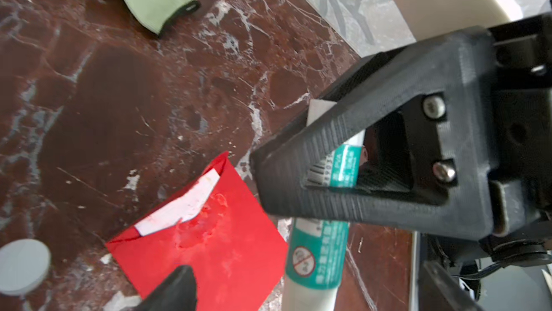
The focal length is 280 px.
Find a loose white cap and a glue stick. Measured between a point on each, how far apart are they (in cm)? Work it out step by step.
Loose white cap: at (18, 266), depth ≈ 14.8 cm
Glue stick: at (314, 260), depth ≈ 10.3 cm
Difference across the image ≈ 15.5 cm
Depth difference = 14.8 - 10.3 = 4.5 cm
Total distance = √(difference across the image² + depth difference²) = √(15.5² + 4.5²) = 16.1 cm
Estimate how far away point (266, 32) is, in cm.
40.1
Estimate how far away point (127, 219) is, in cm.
20.4
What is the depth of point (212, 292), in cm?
21.3
